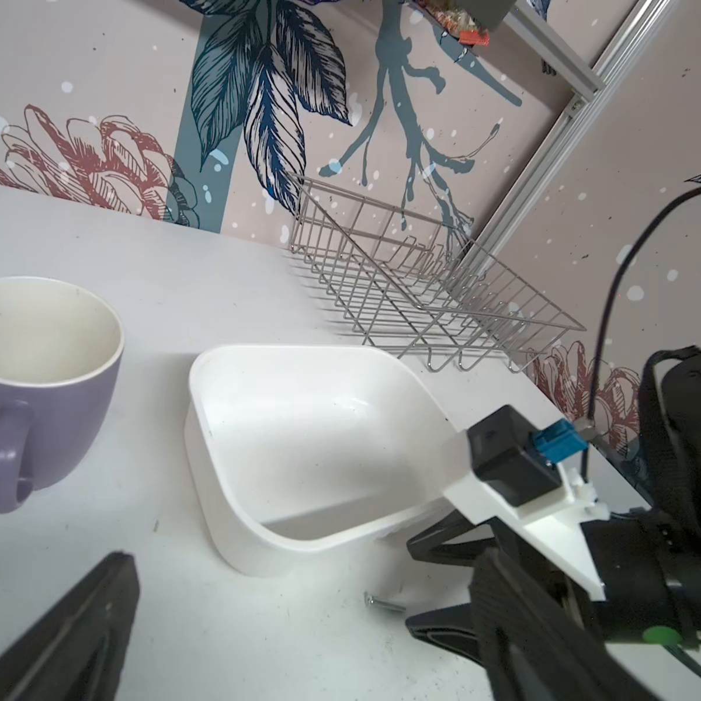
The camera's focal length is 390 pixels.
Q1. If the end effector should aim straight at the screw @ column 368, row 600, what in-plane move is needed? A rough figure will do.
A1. right by 5 cm / down by 20 cm

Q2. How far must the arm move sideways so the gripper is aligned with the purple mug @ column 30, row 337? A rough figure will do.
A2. left by 17 cm

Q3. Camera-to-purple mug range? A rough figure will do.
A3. 24 cm

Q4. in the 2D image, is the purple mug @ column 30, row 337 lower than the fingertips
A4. no

